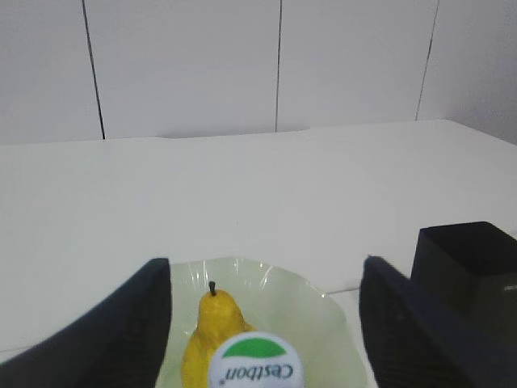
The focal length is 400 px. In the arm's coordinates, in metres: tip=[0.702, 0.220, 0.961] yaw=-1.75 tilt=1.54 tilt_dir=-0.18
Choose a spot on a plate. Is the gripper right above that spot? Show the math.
Plate: pixel (308, 303)
Where the gripper would land: (259, 359)
Gap right in the image ≈ 0.050 m
Gap up in the image ≈ 0.187 m
Image right, in the arm's axes = (cos(yaw), sin(yaw)) = (cos(-1.75), sin(-1.75)) = (-0.178, -0.984)
Image up, in the arm's axes = (-sin(yaw), cos(yaw)) = (0.984, -0.178)
Move = gap right * image right + gap up * image up = 0.050 * (-0.178, -0.984) + 0.187 * (0.984, -0.178) = (0.175, -0.082) m
Target = tip + move = (0.702, 0.220) + (0.175, -0.082) = (0.877, 0.138) m
Length of the move = sqrt(0.175^2 + (-0.082)^2) = 0.193 m
Lined up (within 0.02 m)? 0.193 >= 0.02, so no
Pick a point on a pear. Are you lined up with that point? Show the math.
Pear: pixel (212, 323)
Where the gripper would land: (259, 359)
Gap right in the image ≈ -0.028 m
Gap up in the image ≈ 0.122 m
Image right, in the arm's axes = (cos(yaw), sin(yaw)) = (cos(-1.75), sin(-1.75)) = (-0.178, -0.984)
Image up, in the arm's axes = (-sin(yaw), cos(yaw)) = (0.984, -0.178)
Move = gap right * image right + gap up * image up = -0.028 * (-0.178, -0.984) + 0.122 * (0.984, -0.178) = (0.125, 0.006) m
Target = tip + move = (0.702, 0.220) + (0.125, 0.006) = (0.827, 0.226) m
Length of the move = sqrt(0.125^2 + 0.006^2) = 0.125 m
Lined up (within 0.02 m)? 0.125 >= 0.02, so no
